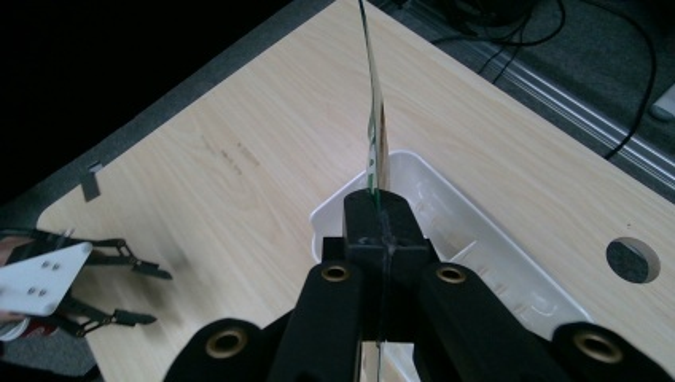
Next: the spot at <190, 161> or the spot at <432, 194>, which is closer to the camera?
The spot at <432, 194>
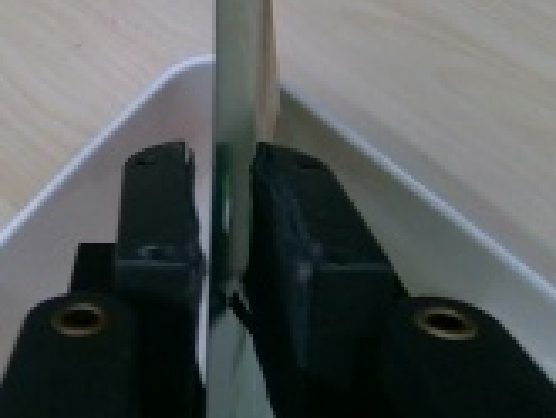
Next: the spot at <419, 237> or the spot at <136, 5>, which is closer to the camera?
The spot at <419, 237>
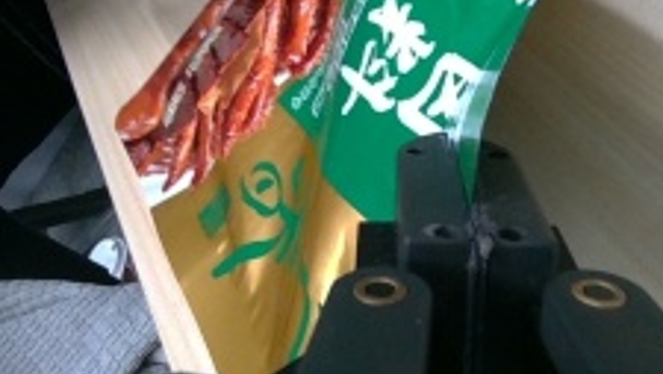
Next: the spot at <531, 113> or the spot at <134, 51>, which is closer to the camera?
The spot at <531, 113>
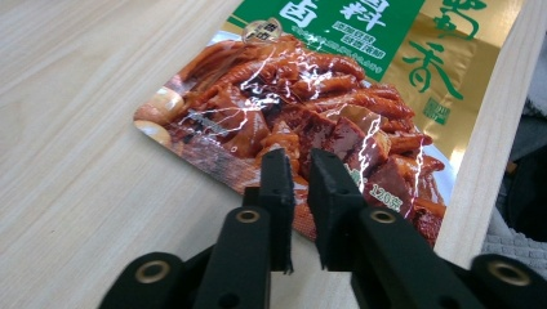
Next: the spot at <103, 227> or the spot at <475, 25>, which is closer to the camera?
The spot at <103, 227>
